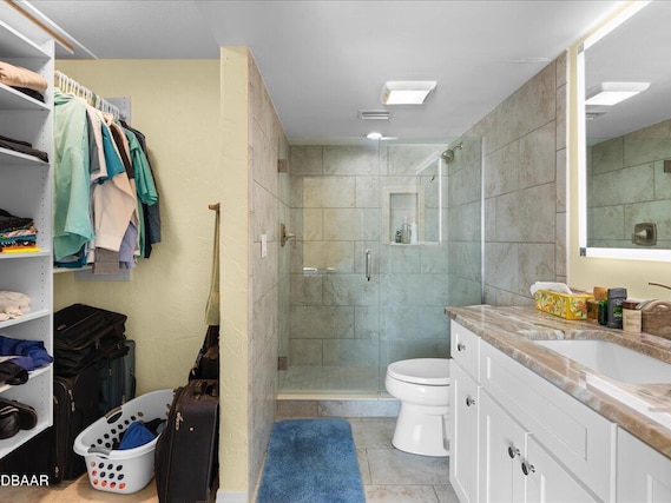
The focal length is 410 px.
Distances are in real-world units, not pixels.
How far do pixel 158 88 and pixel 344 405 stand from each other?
2.57m

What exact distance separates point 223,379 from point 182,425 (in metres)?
0.27

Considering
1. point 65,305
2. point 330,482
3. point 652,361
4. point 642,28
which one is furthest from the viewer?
point 65,305

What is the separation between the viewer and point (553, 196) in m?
2.00

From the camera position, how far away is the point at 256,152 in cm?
213

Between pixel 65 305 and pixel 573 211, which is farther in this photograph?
pixel 65 305

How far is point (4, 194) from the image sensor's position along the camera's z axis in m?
1.85

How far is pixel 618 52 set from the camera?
1.60 m

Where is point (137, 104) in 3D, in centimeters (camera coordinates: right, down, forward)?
(-131, -98, 269)

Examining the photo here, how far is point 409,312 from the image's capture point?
10.6ft

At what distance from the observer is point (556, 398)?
3.53ft

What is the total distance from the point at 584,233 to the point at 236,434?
72.3 inches

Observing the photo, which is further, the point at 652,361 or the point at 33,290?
the point at 33,290

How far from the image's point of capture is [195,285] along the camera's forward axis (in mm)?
2724

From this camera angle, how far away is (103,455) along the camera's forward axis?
6.59ft

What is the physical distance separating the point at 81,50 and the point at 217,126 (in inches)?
36.7

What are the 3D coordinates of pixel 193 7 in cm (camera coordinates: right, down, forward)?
(-75, -129, 214)

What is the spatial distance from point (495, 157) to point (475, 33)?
1.06 metres

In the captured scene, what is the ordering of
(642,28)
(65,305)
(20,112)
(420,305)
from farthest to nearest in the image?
(420,305) > (65,305) > (20,112) > (642,28)

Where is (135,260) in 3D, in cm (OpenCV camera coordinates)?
(-117, 6, 237)

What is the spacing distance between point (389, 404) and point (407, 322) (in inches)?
24.9

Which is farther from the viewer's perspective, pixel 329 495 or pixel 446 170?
pixel 446 170

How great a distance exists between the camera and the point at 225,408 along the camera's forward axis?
1.95m
